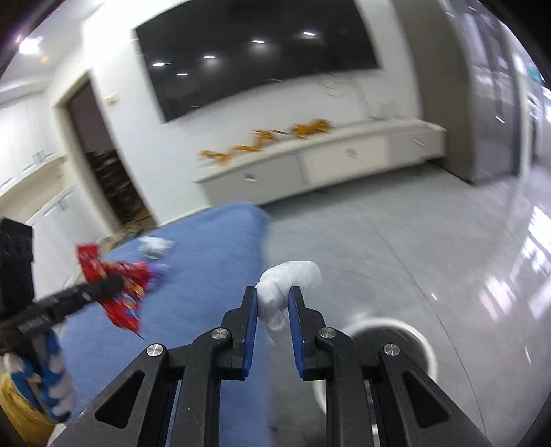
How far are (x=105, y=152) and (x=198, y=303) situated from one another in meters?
3.239

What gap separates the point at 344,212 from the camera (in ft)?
3.883

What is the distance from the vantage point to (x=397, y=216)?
1018mm

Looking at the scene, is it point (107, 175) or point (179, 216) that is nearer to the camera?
point (179, 216)

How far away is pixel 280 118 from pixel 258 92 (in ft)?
0.781

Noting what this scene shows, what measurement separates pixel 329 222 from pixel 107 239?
2521 millimetres

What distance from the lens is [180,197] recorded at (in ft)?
5.015

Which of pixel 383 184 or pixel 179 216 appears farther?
pixel 179 216

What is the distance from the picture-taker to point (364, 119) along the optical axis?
1.282m

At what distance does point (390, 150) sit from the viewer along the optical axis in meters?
1.152

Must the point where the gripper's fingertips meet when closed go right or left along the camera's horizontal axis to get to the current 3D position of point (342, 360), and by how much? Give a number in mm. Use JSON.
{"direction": "right", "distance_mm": 24}

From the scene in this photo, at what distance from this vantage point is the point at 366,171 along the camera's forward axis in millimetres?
1238

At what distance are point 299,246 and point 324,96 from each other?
1044mm

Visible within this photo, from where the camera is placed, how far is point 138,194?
9.626 ft

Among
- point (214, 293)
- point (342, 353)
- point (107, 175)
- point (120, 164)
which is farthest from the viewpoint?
point (120, 164)

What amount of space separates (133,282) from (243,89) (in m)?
1.342

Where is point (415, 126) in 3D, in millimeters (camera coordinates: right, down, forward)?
(980, -773, 1047)

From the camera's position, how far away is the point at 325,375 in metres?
0.067

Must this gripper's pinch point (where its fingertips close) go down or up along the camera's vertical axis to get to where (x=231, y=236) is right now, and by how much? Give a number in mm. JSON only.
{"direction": "up", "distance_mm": 42}

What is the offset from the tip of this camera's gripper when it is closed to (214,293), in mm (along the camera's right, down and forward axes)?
(-90, 49, 186)

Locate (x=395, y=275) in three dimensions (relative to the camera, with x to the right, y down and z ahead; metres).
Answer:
(0.505, 0.150, 0.753)

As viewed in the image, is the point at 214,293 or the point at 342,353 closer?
the point at 342,353

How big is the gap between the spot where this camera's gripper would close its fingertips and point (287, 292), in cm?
1.0

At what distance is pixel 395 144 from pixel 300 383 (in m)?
1.423

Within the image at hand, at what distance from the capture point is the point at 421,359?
11.93 inches

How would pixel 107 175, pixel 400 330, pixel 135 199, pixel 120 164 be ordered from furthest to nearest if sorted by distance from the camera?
1. pixel 135 199
2. pixel 120 164
3. pixel 107 175
4. pixel 400 330

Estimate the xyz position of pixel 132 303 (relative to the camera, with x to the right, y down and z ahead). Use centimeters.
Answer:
(-10.8, 5.0, 13.3)
